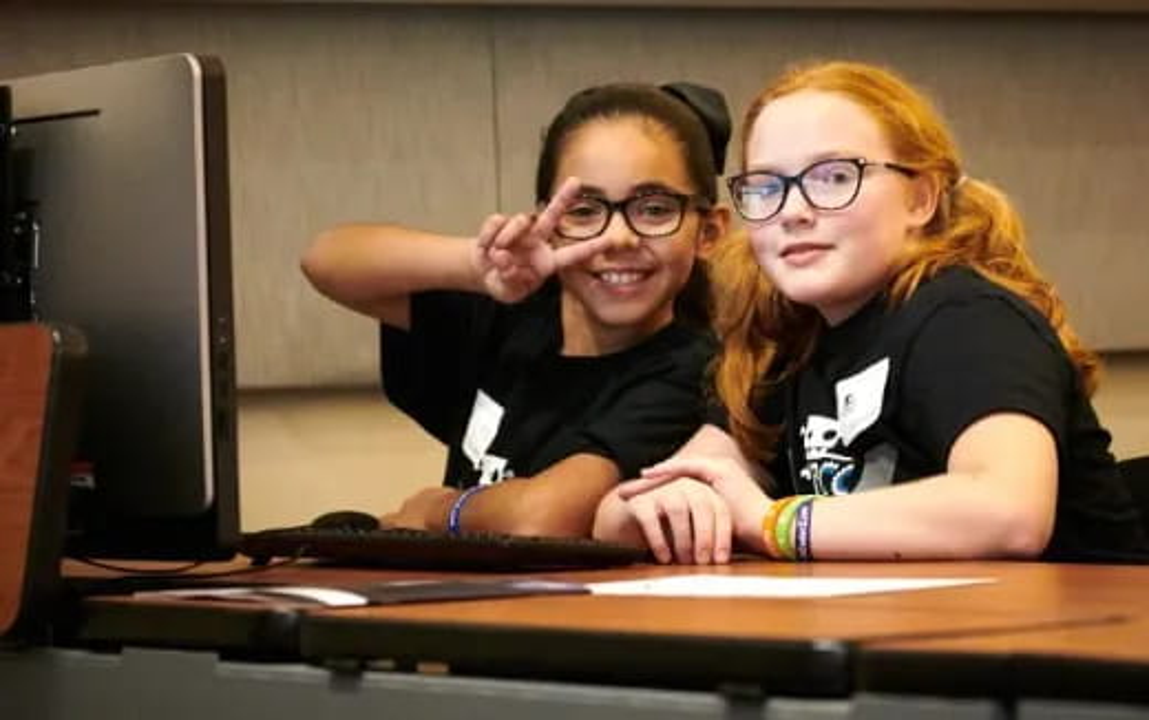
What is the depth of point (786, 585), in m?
2.794
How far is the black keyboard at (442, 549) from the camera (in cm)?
306.1
